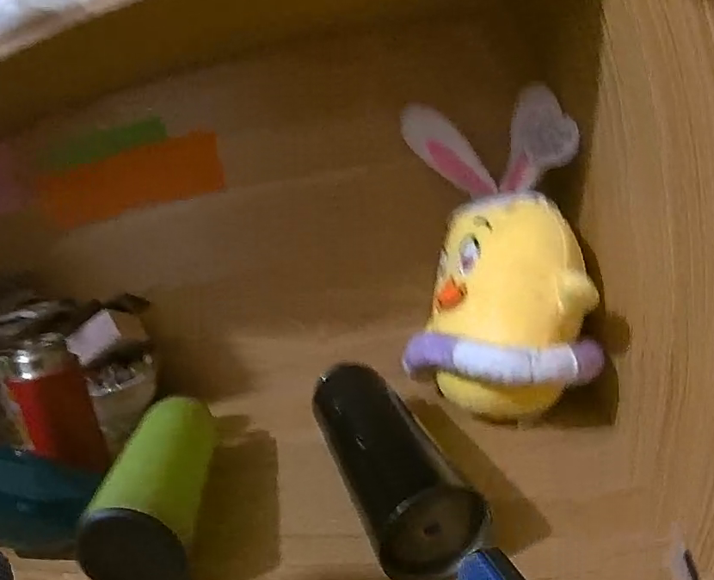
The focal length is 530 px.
- Quick one: depth of the spot at 597,177? Roughly is fine. Reply in plain English.
- The distance between the camera and the spot at 597,177 comes out to 0.38 m.
- What's the camera depth reading for the spot at 378,106? Roughly is fine. Reply in plain English.
- Seen from the camera, the spot at 378,106 lies at a depth of 0.49 m.
- Judge whether the spot at 636,289 lies more than 0.2 m away from the camera. Write 1 for yes and 0 for no.
- 1
- What is the depth value of the spot at 386,567? Roughly is fine. Reply in plain English.
- As far as I can tell, the spot at 386,567 is 0.24 m from the camera.
- What's the distance to the spot at 380,27 from the camera position? Roughly is fine. Reply in plain English.
- The spot at 380,27 lies at roughly 0.47 m from the camera.
- Where along the depth axis is the spot at 543,429, counting from the camera? Roughly is fine. Reply in plain English.
- The depth at the spot at 543,429 is 0.40 m.
- What is the depth value of the spot at 534,459? Roughly is fine. Reply in plain English.
- In camera coordinates, the spot at 534,459 has a depth of 0.36 m.
